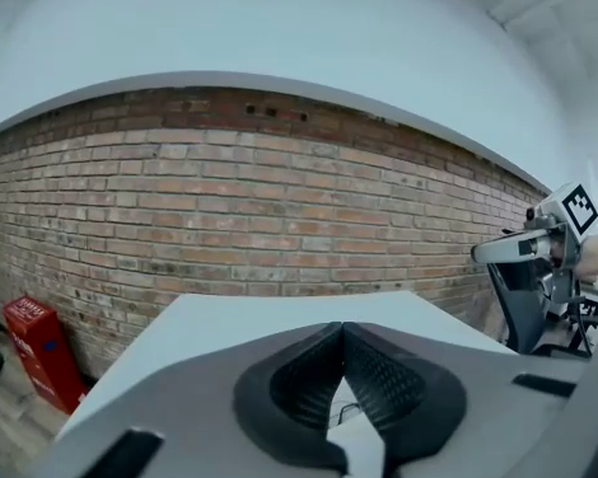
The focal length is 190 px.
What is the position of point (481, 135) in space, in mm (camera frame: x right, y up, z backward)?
(816, 488, -556)

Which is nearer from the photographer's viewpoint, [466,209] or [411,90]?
[411,90]

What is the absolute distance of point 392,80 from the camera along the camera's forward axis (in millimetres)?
500

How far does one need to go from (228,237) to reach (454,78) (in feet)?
3.834

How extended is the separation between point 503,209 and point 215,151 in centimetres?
158.8

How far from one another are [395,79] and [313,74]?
11.93 inches

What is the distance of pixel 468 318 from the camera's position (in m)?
0.857

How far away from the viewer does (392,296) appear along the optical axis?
0.621 m

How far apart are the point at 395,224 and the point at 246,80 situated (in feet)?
2.508

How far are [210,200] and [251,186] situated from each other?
0.491 ft

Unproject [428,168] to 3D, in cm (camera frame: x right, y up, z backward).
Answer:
(57.2, 32.4, -70.1)

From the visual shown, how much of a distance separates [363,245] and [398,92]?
0.604 meters

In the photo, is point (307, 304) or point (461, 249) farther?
point (461, 249)

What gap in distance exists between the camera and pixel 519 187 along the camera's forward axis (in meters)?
0.770

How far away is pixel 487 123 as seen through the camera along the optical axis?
1.799ft

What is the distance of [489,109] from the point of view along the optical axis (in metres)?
0.536

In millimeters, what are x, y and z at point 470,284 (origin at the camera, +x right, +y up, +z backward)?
(970, -282, -817)

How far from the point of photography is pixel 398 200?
2.335 feet

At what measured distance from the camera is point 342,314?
51.3 centimetres

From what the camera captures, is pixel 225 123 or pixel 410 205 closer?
pixel 225 123

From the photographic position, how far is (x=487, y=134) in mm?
557
